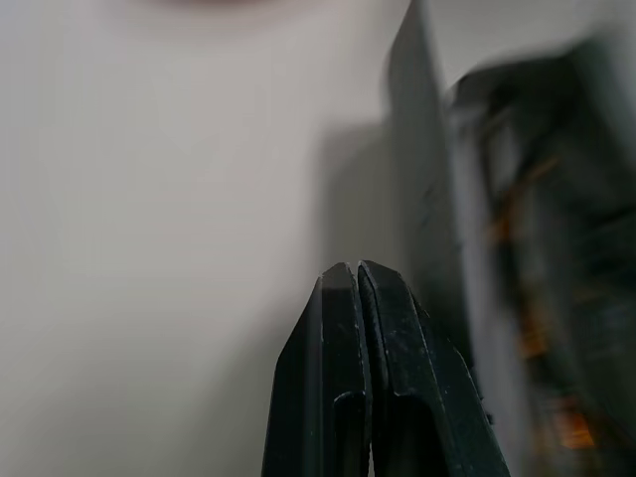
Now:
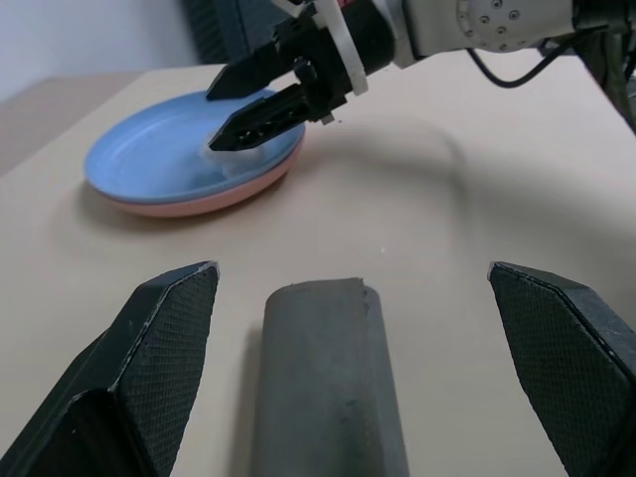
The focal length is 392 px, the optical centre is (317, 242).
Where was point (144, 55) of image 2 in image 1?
out of view
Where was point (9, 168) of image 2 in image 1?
out of view
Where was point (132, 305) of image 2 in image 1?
on the gripper
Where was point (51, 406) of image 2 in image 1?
on the gripper
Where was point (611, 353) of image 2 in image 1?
on the gripper
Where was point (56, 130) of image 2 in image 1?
out of view
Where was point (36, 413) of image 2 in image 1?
on the gripper
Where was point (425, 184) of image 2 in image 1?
out of view
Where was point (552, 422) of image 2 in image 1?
on the gripper
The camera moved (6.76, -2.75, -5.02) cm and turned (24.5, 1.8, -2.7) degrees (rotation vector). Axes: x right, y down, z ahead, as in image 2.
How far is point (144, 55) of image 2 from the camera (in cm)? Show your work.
Same point in image 1: out of view, so can't triangulate
Depth: about 88.0 cm
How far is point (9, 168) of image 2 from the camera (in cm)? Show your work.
Same point in image 1: out of view, so can't triangulate
Depth: about 41.4 cm
